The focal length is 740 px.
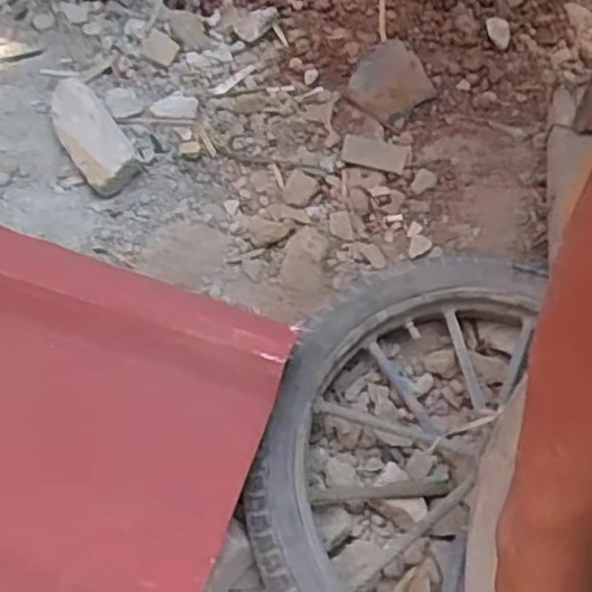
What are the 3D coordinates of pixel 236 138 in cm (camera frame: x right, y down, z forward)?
(-9.1, -23.9, 112.8)

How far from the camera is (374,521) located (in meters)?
0.884

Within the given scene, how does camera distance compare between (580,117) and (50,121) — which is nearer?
(580,117)

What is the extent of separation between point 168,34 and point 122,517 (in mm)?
807

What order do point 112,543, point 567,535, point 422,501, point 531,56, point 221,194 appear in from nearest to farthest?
point 567,535
point 112,543
point 422,501
point 221,194
point 531,56

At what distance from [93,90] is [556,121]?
0.681 m

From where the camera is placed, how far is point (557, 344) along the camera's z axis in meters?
0.292

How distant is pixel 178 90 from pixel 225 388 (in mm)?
581

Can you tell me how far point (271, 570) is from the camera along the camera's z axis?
762 mm

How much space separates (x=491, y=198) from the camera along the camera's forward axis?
3.567ft

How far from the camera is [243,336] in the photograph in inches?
31.27

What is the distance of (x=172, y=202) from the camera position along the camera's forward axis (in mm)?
1079

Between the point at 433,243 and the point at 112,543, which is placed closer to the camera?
the point at 112,543

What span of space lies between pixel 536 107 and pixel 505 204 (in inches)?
7.78

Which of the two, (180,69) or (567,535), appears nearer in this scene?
(567,535)

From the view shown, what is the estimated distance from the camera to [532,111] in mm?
1165

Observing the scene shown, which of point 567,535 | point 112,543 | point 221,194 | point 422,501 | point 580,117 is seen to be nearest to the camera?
point 567,535

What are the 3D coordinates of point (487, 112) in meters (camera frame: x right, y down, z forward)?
(0.298, -0.286, 1.165)

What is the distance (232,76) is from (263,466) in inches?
26.24

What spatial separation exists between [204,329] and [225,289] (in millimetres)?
205

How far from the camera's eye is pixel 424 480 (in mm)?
899

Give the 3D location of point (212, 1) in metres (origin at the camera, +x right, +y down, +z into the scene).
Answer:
(-0.141, -0.498, 1.257)

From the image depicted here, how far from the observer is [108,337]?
81.9 centimetres
